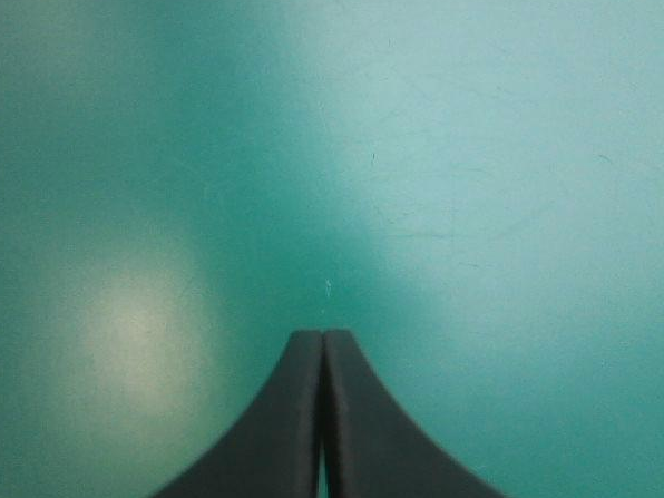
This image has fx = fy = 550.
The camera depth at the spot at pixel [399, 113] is 282 millimetres.
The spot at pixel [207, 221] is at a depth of 286 millimetres.
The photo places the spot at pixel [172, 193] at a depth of 287 millimetres.
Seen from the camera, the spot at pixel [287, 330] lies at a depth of 285 millimetres.
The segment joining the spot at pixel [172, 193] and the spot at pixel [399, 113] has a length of 126 millimetres.
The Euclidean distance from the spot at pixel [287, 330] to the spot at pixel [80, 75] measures 174 millimetres.
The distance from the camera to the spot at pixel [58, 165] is 289 millimetres.
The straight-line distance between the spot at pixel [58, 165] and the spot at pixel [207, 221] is 85 millimetres.
